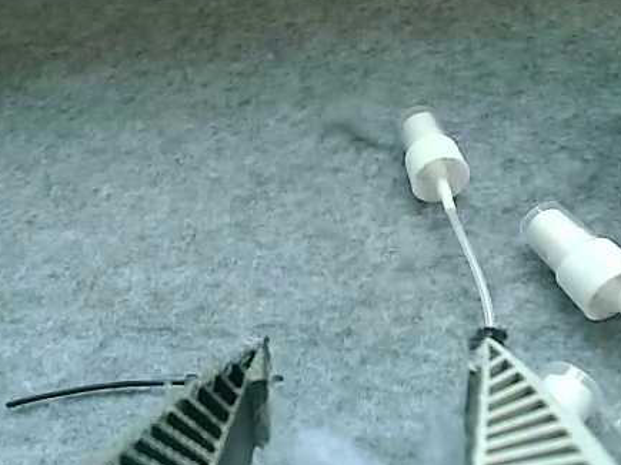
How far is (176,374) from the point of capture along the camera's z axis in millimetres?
237

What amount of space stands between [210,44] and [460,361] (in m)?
0.246

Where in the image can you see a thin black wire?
(93, 387)

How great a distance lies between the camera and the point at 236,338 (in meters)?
0.242

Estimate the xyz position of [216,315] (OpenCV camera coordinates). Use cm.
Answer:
(-3.7, 3.3, 25.1)

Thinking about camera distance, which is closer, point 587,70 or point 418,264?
point 418,264

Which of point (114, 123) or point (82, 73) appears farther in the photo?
point (82, 73)

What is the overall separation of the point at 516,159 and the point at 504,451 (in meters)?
0.203

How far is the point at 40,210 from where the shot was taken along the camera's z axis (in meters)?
0.315

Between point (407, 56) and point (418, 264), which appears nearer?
point (418, 264)

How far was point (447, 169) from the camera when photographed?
9.97 inches

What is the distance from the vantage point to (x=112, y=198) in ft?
1.014

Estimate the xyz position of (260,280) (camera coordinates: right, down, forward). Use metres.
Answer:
(-0.020, 0.019, 0.258)

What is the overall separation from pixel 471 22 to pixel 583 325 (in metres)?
0.182

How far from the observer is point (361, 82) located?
1.066 ft

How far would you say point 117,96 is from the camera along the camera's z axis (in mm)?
364

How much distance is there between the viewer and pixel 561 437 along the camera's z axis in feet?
0.286

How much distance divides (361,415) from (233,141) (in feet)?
0.520
